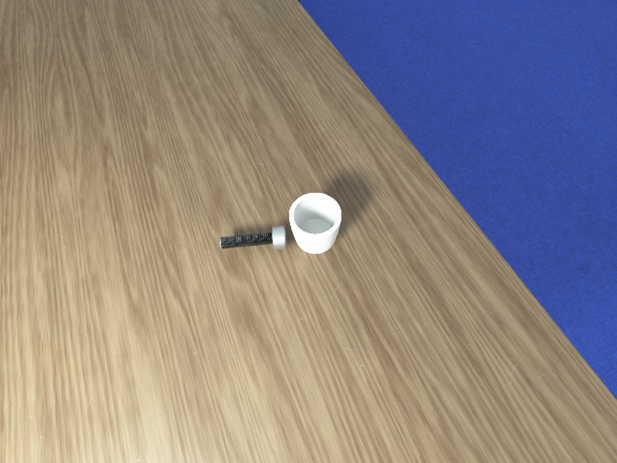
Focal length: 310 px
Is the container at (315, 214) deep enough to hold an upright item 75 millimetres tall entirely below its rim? No.
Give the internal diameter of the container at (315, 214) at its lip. Approximately 39 millimetres.
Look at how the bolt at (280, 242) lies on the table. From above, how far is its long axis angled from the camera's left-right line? Approximately 5°.
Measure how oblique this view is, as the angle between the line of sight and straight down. Approximately 27°.
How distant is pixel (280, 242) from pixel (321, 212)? Approximately 51 millimetres.
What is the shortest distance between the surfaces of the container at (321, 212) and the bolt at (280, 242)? Approximately 7 millimetres.
